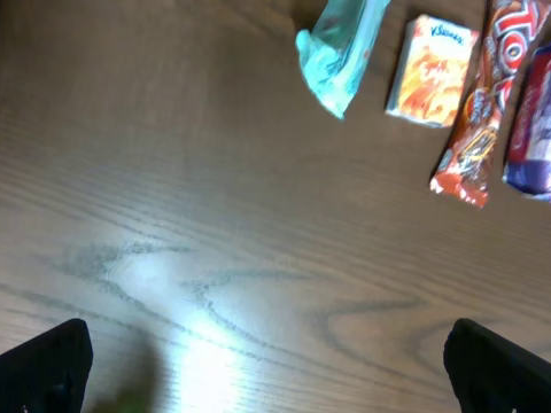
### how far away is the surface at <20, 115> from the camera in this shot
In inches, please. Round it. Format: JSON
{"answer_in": 11}

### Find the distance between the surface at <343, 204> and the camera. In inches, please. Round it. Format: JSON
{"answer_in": 13}

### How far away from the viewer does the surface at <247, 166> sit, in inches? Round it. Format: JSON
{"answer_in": 12}

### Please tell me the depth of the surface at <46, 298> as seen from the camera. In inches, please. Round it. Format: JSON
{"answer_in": 12}

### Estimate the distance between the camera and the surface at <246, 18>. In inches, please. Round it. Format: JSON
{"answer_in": 11}

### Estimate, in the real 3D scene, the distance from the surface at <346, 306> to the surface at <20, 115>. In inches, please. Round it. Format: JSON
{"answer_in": 12}

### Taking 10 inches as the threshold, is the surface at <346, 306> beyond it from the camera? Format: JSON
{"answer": true}

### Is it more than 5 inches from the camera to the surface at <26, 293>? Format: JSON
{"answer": true}

